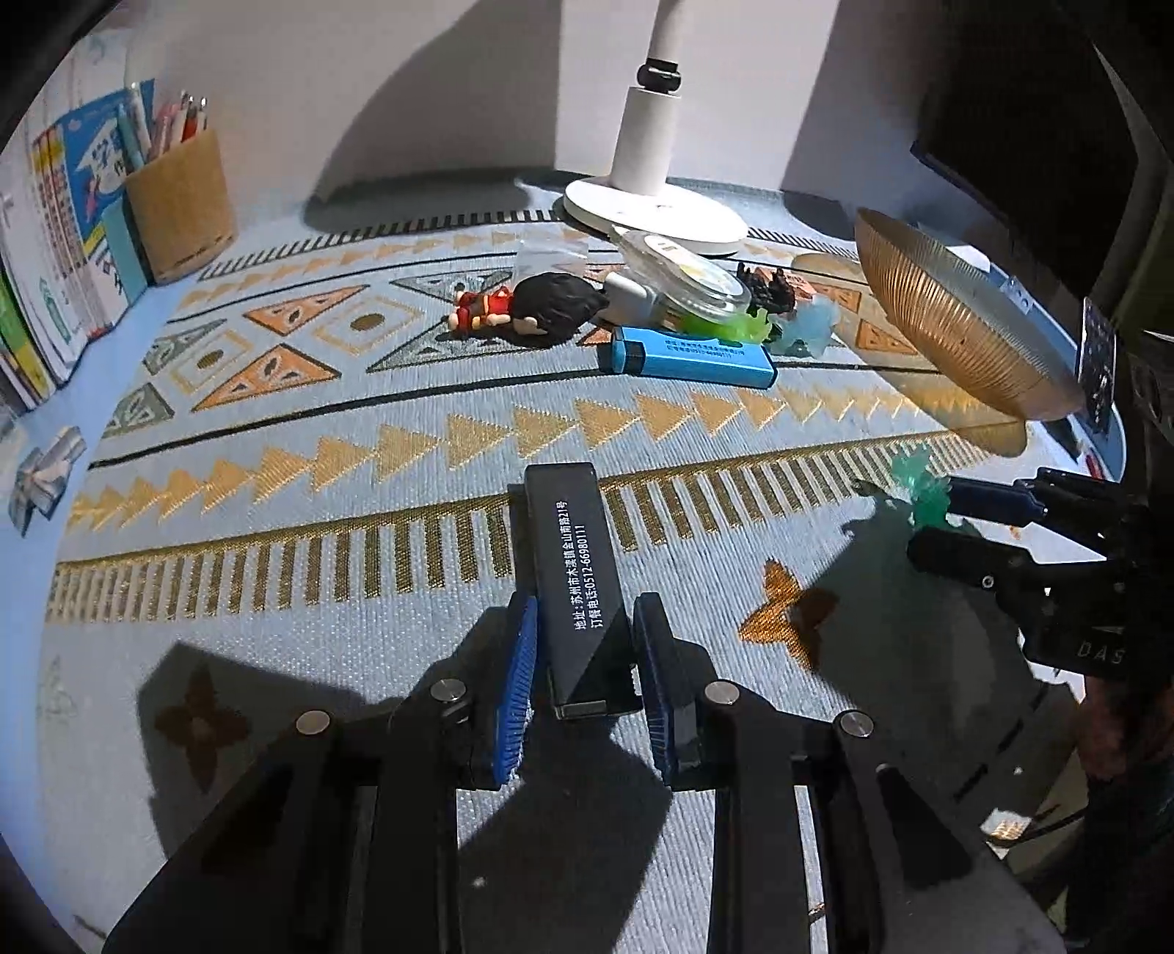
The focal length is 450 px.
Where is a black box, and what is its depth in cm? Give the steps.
Location: (573, 557)
Edges: (537, 595), (620, 584)
Size in the image = √((620 - 537)² + (595 - 584)²) = 84 px
Real size ≈ 2.4 cm
Depth = focal length · real size / size in the image = 450 · 2.4 / 84 = 12.9 cm
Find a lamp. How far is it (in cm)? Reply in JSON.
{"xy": [652, 205], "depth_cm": 31.4}
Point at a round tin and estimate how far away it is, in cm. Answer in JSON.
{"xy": [682, 271], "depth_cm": 18.7}
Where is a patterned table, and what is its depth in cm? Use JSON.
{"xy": [293, 456], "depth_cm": 15.2}
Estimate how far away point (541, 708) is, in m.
0.114
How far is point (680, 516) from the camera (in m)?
0.158
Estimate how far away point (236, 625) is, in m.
0.110
